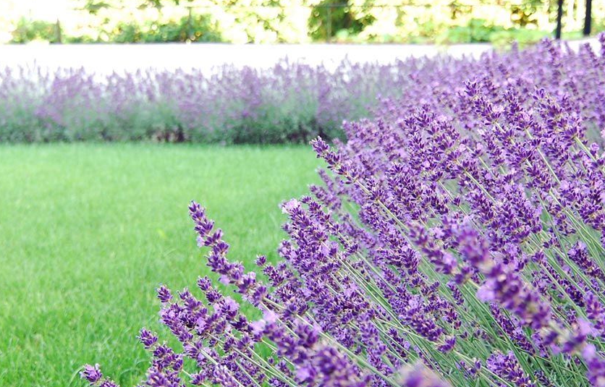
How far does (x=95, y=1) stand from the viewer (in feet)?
56.7

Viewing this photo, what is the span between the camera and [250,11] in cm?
1699

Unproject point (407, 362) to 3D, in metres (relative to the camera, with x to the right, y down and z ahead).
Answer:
(0.24, 0.39, 1.93)

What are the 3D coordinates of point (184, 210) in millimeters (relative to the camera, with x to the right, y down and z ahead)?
(-827, 120, 5998)

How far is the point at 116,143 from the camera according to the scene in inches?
430

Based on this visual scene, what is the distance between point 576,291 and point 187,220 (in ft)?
13.5

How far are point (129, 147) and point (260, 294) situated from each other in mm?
8846

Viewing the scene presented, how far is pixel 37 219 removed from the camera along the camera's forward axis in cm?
589

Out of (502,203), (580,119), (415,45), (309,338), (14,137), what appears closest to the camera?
(309,338)

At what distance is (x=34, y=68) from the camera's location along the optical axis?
50.3ft

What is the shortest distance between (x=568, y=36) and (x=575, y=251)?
46.4 feet

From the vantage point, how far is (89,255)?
475 cm

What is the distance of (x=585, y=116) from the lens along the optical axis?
3.37 meters

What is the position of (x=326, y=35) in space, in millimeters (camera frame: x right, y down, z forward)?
(492, -3134, 17067)

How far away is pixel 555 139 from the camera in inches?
80.1

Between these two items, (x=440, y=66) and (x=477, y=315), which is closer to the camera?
(x=477, y=315)

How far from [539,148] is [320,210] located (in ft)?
2.02

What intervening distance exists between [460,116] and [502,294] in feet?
9.20

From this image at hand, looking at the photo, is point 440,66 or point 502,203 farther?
point 440,66

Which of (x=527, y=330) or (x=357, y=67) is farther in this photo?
(x=357, y=67)

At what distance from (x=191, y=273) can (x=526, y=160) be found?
2505 mm

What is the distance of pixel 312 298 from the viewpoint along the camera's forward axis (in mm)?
1922

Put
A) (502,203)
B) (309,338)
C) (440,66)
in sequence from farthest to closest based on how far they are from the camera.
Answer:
(440,66) > (502,203) > (309,338)
